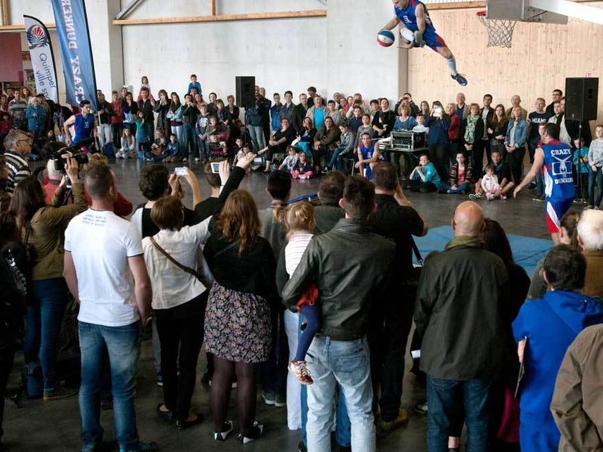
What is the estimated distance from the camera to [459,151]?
539 inches

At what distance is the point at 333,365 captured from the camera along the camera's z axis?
3.51 metres

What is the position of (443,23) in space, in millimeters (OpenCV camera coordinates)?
(2912, -4146, 15331)

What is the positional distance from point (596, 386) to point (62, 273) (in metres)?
3.23

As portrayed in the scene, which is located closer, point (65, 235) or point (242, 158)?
point (65, 235)

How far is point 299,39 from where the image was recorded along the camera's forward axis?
17.9 meters

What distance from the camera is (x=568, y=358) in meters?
2.63

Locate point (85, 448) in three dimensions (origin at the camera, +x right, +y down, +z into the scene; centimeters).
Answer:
(-114, 117, 404)

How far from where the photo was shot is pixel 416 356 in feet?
14.8

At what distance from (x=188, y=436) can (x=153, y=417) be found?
35 cm

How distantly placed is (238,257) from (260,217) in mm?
493

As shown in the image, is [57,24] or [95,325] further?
[57,24]

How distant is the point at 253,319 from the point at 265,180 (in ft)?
33.9

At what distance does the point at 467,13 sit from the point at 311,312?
12.8 metres

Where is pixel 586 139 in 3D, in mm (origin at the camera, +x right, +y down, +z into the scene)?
(4550, -1381, 11858)

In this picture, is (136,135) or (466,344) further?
(136,135)

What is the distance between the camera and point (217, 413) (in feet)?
13.6

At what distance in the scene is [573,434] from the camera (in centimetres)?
261

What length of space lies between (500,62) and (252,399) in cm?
1214

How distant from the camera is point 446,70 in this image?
603 inches

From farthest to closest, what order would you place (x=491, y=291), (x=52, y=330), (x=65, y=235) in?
(x=52, y=330) > (x=65, y=235) > (x=491, y=291)

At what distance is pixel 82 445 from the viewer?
13.6ft

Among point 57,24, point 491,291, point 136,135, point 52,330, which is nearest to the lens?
point 491,291
